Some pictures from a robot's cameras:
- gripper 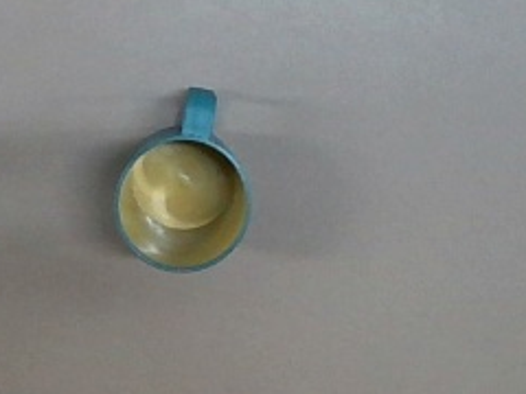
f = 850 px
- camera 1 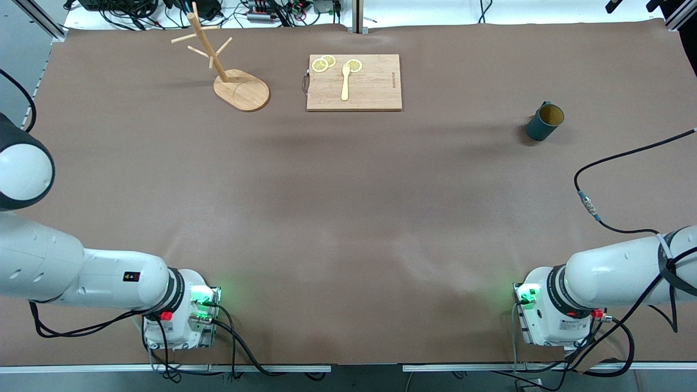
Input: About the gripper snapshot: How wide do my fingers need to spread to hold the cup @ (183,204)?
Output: approx. 9 cm
